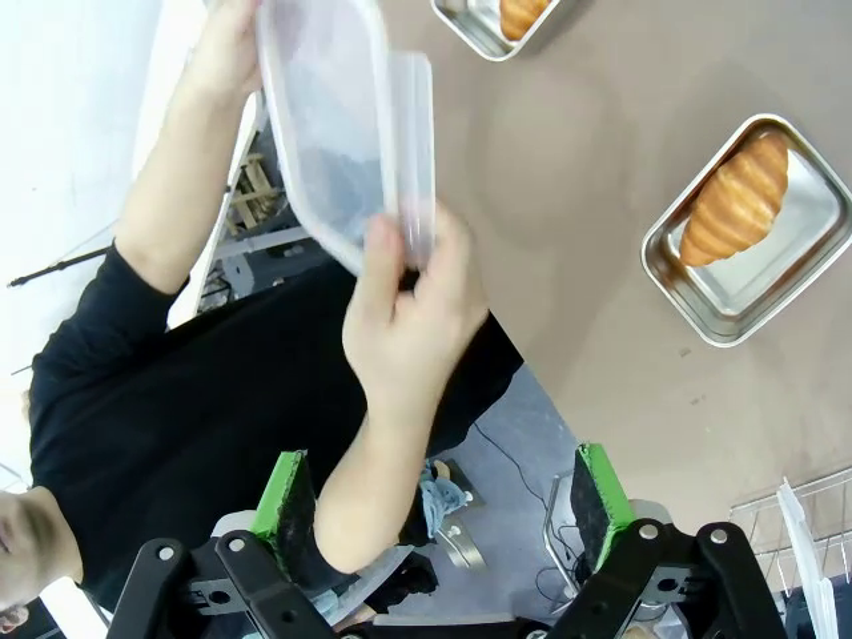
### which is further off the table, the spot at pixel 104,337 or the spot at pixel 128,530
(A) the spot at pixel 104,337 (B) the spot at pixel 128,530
B

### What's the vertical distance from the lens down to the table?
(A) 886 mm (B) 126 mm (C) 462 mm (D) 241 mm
C

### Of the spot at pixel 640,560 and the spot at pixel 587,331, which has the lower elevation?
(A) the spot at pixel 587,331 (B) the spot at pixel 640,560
A

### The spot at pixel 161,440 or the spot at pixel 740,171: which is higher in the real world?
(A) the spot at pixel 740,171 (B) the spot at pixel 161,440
B

